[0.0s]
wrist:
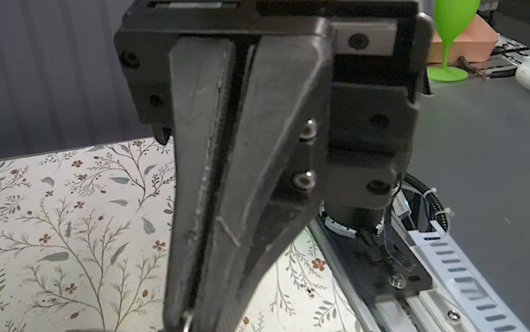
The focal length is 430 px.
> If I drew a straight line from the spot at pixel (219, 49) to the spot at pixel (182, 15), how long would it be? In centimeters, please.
Between the spot at pixel (219, 49) and the spot at pixel (182, 15), the distance is 2.4 cm.
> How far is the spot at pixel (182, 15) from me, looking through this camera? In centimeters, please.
The distance from the camera to the spot at pixel (182, 15) is 13.8 cm.
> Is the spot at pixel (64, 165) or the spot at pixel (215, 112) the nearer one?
In the comparison between the spot at pixel (64, 165) and the spot at pixel (215, 112), the closer to the camera is the spot at pixel (215, 112).
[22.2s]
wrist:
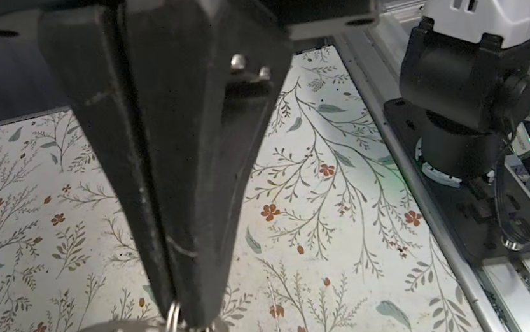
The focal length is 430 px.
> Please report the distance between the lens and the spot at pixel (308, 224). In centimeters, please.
In this image, the depth of the spot at pixel (308, 224) is roughly 44.3 cm.
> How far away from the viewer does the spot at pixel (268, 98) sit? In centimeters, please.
Looking through the camera, the spot at pixel (268, 98) is about 12.7 cm away.
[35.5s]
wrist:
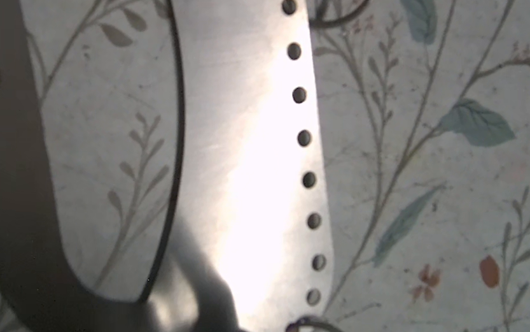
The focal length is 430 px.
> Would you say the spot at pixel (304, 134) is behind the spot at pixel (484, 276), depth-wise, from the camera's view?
No.
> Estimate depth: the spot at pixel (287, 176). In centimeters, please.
In camera coordinates, the spot at pixel (287, 176) has a depth of 11.1 cm.
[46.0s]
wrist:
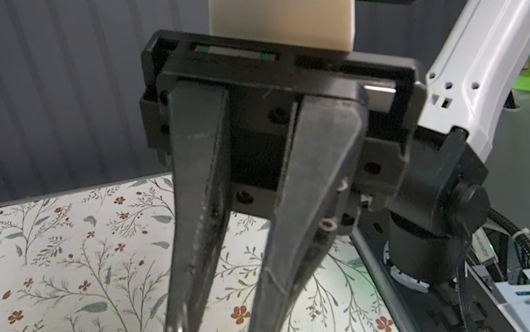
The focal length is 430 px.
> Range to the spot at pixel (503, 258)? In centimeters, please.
Along the camera's viewing axis, the spot at pixel (503, 258) is 48.0 cm out.
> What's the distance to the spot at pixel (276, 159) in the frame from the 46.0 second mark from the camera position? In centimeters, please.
From the lens, the spot at pixel (276, 159) in the frame from the 46.0 second mark is about 17.4 cm away.
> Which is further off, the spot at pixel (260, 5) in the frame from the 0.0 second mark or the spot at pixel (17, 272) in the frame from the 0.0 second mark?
For the spot at pixel (260, 5) in the frame from the 0.0 second mark versus the spot at pixel (17, 272) in the frame from the 0.0 second mark, the deeper object is the spot at pixel (17, 272) in the frame from the 0.0 second mark.
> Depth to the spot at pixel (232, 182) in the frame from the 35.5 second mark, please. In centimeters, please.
The z-distance from the camera to the spot at pixel (232, 182) in the frame from the 35.5 second mark is 10.4 cm.
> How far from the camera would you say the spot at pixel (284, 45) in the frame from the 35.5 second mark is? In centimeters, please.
The camera is separated from the spot at pixel (284, 45) in the frame from the 35.5 second mark by 10.6 cm.
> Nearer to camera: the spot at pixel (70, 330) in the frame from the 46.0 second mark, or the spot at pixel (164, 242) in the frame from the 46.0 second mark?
Looking at the spot at pixel (70, 330) in the frame from the 46.0 second mark and the spot at pixel (164, 242) in the frame from the 46.0 second mark, what sits nearer the lens is the spot at pixel (70, 330) in the frame from the 46.0 second mark.
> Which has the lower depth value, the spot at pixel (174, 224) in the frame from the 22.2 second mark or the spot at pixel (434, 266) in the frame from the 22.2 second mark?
In the comparison between the spot at pixel (174, 224) in the frame from the 22.2 second mark and the spot at pixel (434, 266) in the frame from the 22.2 second mark, the closer to the camera is the spot at pixel (174, 224) in the frame from the 22.2 second mark.
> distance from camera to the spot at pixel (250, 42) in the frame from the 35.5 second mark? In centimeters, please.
The estimated depth of the spot at pixel (250, 42) in the frame from the 35.5 second mark from the camera is 10.1 cm.
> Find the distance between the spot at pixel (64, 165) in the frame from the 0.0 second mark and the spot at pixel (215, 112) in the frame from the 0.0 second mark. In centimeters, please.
Taking depth into account, the spot at pixel (64, 165) in the frame from the 0.0 second mark and the spot at pixel (215, 112) in the frame from the 0.0 second mark are 55.5 cm apart.
